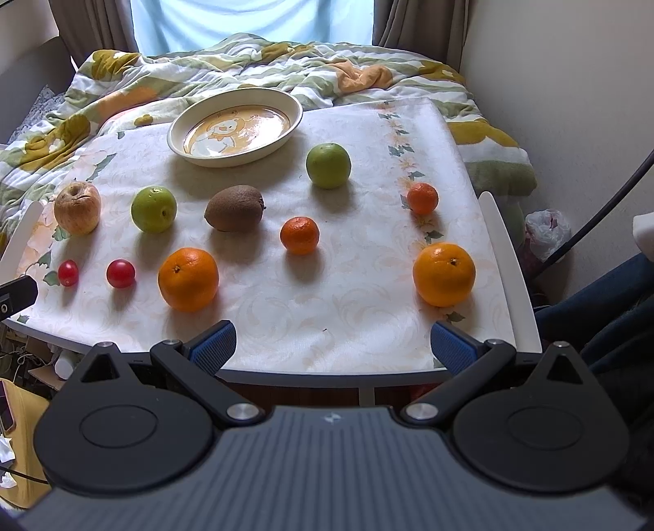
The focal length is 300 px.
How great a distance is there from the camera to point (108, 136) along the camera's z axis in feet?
1.435

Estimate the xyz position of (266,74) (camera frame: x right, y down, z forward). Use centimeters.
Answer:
(-23.2, -63.9, 95.5)

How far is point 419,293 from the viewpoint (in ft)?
0.864

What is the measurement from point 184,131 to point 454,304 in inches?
16.92

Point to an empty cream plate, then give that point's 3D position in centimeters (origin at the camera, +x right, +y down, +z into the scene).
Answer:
(235, 127), at (-14.3, -18.7, 41.8)

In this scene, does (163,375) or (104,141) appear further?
(104,141)

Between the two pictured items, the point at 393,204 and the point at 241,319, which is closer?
the point at 241,319

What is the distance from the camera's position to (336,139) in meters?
0.410

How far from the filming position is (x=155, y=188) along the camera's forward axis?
0.934 feet

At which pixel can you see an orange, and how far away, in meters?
(444,274), 0.240 meters

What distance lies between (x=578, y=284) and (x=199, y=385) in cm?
87.7

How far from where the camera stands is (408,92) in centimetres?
86.3

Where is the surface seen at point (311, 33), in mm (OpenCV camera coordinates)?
(-98, -1138, 1296)

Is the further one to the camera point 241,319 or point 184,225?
point 184,225

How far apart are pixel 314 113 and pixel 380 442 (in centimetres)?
48.1

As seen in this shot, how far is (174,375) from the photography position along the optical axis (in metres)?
0.068

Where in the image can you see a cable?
(605, 213)

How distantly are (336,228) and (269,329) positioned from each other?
126 millimetres

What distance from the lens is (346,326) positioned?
256 mm

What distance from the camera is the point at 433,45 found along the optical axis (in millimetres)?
1191
